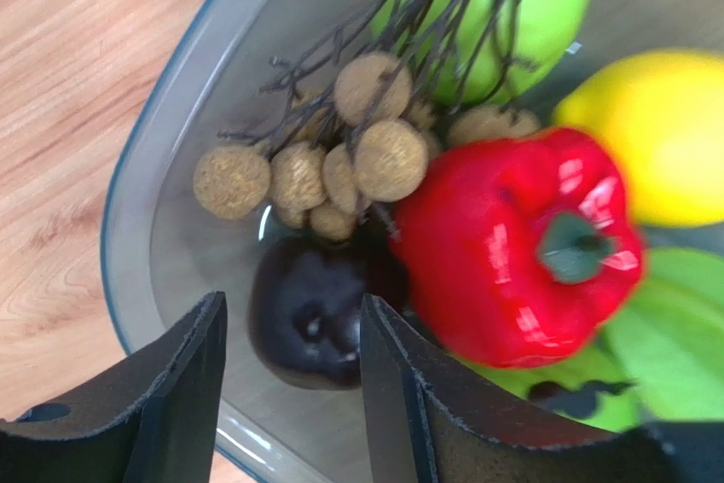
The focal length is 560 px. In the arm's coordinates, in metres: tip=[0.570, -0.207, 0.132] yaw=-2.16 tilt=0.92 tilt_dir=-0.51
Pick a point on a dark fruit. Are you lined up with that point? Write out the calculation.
Dark fruit: at (315, 311)
Where the gripper would land if lowered straight down: (307, 298)
Offset right in the image ≈ 0.002 m
Offset up in the image ≈ -0.005 m
Image right, in the arm's axes = (cos(yaw), sin(yaw)) = (cos(-2.16), sin(-2.16)) = (-0.556, -0.831)
Image up, in the arm's axes = (-sin(yaw), cos(yaw)) = (0.831, -0.556)
Move = offset right × image right + offset up × image up = 0.002 × (-0.556, -0.831) + (-0.005) × (0.831, -0.556) = (-0.005, 0.001) m
Goal = tip + move = (0.570, -0.207) + (-0.005, 0.001) = (0.565, -0.206) m
Distance to move = √((-0.005)² + 0.001²) = 0.005 m
Lined up (within 0.02 m)? 0.005 < 0.02, so yes
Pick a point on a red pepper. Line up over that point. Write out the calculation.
Red pepper: at (513, 260)
Where the gripper would land if lowered straight down: (307, 298)
Offset right in the image ≈ 0.060 m
Offset up in the image ≈ 0.013 m
Image right, in the arm's axes = (cos(yaw), sin(yaw)) = (cos(-2.16), sin(-2.16)) = (-0.556, -0.831)
Image up, in the arm's axes = (-sin(yaw), cos(yaw)) = (0.831, -0.556)
Move = offset right × image right + offset up × image up = 0.060 × (-0.556, -0.831) + 0.013 × (0.831, -0.556) = (-0.023, -0.057) m
Goal = tip + move = (0.570, -0.207) + (-0.023, -0.057) = (0.547, -0.264) m
Distance to move = √((-0.023)² + (-0.057)²) = 0.061 m
Lined up before the move (within 0.02 m)? 0.061 ≥ 0.02, so no
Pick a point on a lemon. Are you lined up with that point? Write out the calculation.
Lemon: at (692, 132)
Where the gripper would land if lowered straight down: (307, 298)
Offset right in the image ≈ 0.132 m
Offset up in the image ≈ 0.060 m
Image right, in the arm's axes = (cos(yaw), sin(yaw)) = (cos(-2.16), sin(-2.16)) = (-0.556, -0.831)
Image up, in the arm's axes = (-sin(yaw), cos(yaw)) = (0.831, -0.556)
Move = offset right × image right + offset up × image up = 0.132 × (-0.556, -0.831) + 0.060 × (0.831, -0.556) = (-0.024, -0.143) m
Goal = tip + move = (0.570, -0.207) + (-0.024, -0.143) = (0.546, -0.350) m
Distance to move = √((-0.024)² + (-0.143)²) = 0.145 m
Lined up (within 0.02 m)? 0.145 ≥ 0.02, so no
